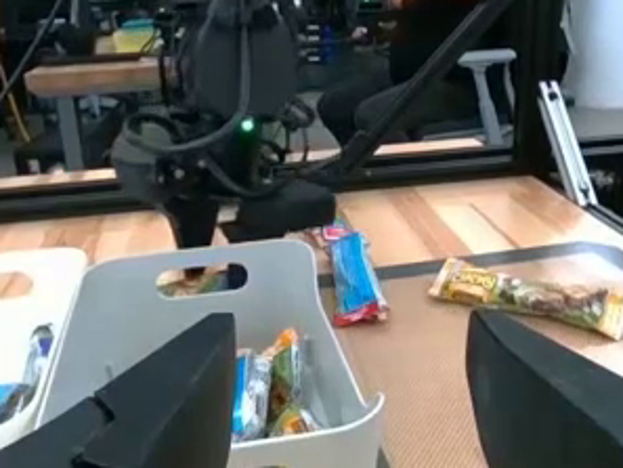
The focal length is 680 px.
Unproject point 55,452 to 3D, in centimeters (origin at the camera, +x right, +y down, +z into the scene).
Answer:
(-2.4, 2.0, 6.2)

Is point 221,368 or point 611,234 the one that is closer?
point 221,368

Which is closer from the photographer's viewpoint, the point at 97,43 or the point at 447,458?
the point at 447,458

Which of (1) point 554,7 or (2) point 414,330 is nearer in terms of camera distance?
(2) point 414,330

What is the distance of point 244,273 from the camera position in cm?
44.5

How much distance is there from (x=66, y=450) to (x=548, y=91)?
0.77 metres

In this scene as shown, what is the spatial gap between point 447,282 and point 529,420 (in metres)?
0.44

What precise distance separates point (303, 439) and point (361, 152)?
55.9cm

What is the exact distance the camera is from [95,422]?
0.224 feet

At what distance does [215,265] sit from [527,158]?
0.50 m

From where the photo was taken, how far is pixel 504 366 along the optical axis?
9.0 centimetres

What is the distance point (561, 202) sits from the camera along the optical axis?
2.349ft

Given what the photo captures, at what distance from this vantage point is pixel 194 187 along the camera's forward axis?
444mm

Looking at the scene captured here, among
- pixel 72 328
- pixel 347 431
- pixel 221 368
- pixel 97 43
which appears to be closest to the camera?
pixel 221 368

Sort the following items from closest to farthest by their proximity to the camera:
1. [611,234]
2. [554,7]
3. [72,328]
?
[72,328]
[611,234]
[554,7]

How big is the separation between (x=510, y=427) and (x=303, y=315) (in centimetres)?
34.1

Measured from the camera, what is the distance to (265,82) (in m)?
0.40

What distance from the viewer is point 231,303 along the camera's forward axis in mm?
437

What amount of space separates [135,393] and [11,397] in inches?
13.44

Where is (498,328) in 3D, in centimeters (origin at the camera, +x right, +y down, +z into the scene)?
(2.6, 1.3, 9.7)

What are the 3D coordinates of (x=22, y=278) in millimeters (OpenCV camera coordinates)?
(-196, 30, 454)

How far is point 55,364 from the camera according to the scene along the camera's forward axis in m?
0.30

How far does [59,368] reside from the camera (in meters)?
0.31
